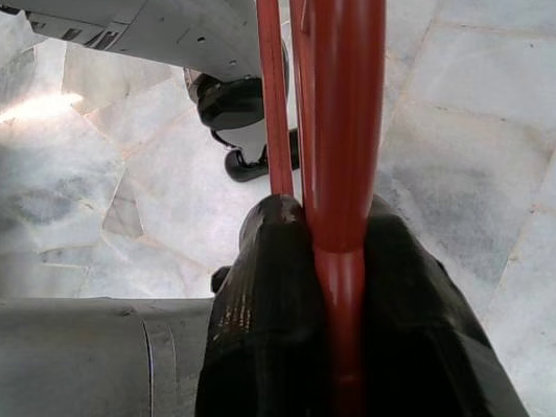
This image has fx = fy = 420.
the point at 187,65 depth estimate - 32.4 cm
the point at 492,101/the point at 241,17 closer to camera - the point at 241,17
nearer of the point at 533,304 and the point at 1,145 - the point at 533,304
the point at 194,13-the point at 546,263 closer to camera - the point at 194,13
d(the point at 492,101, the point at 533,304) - 32.8 cm
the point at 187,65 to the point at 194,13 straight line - 5.5 cm
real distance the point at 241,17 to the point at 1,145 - 91.1 cm
